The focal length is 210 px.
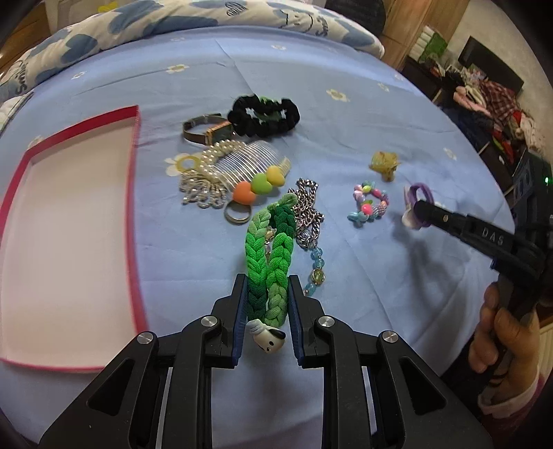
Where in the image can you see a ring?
(237, 214)

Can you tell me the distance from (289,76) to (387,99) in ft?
0.948

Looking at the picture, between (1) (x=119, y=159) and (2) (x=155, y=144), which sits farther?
(2) (x=155, y=144)

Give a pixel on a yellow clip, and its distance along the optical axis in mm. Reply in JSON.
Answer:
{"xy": [384, 164], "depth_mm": 233}

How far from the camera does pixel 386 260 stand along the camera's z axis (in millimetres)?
178

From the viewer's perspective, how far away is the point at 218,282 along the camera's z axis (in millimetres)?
147

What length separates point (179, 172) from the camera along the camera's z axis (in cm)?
19.2

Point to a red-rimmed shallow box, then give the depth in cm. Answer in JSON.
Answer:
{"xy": [128, 193], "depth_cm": 14.5}

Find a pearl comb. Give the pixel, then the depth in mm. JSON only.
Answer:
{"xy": [207, 160], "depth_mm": 190}

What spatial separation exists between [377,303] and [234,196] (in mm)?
151

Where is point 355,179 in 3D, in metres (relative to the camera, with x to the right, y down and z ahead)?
(0.104, -0.056, 0.230)

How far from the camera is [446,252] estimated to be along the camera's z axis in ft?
0.648

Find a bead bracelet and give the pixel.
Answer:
(369, 204)

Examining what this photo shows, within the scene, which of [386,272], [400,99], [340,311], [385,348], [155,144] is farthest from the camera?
[400,99]

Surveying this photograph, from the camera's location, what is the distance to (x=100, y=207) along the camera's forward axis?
157mm

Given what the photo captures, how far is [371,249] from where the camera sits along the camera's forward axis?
18.2 cm

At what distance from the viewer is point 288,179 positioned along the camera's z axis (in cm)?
21.0

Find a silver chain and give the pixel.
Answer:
(307,210)

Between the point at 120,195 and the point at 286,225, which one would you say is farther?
the point at 120,195

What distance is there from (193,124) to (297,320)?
0.813 feet

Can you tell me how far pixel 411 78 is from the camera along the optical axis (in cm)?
129.4

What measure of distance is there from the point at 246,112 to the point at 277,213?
0.599 ft

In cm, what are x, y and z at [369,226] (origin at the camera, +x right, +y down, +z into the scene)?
(10.4, -0.1, 19.7)
